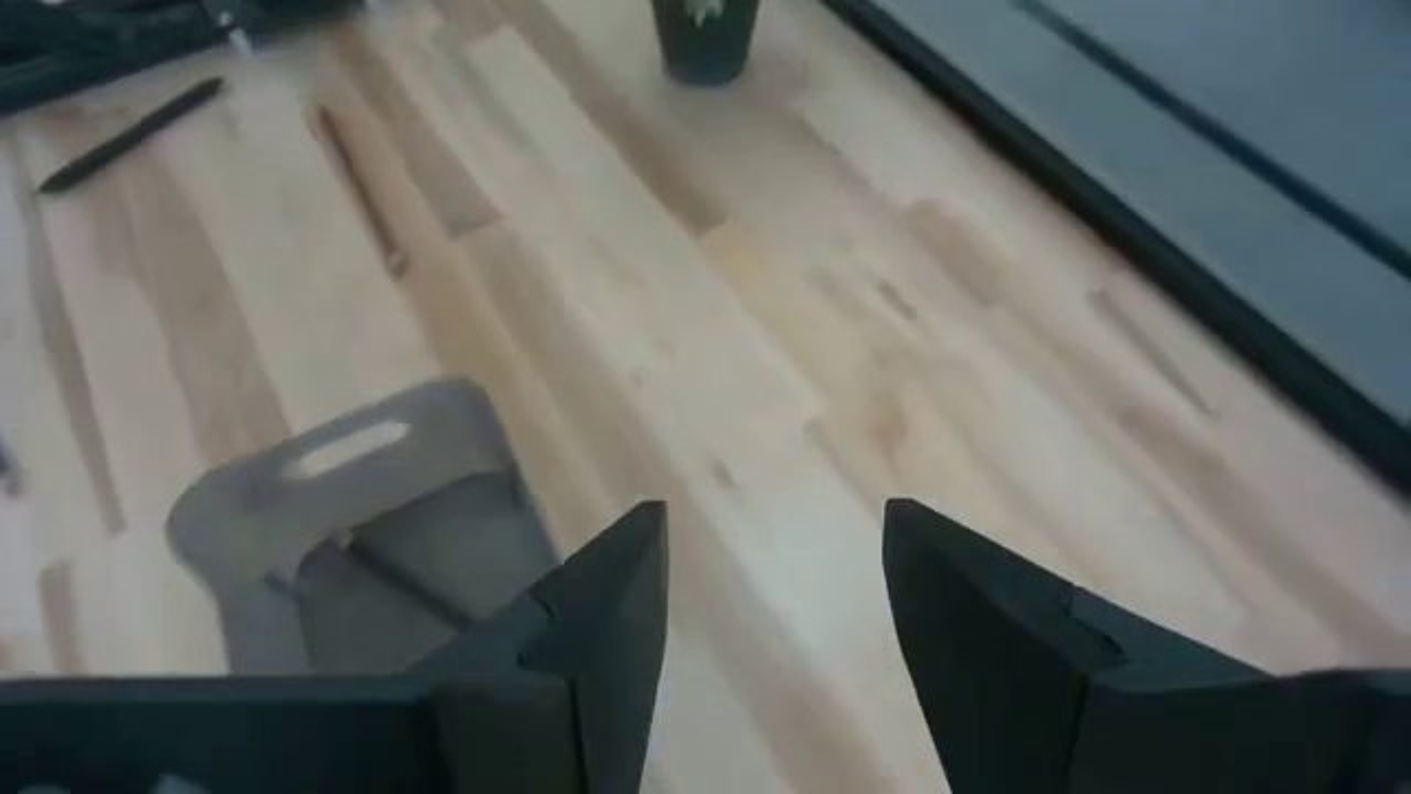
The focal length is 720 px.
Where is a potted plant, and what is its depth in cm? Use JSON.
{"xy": [702, 65], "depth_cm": 52.5}
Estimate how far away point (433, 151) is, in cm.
50.6
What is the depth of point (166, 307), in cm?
44.1
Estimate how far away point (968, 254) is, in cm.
46.0
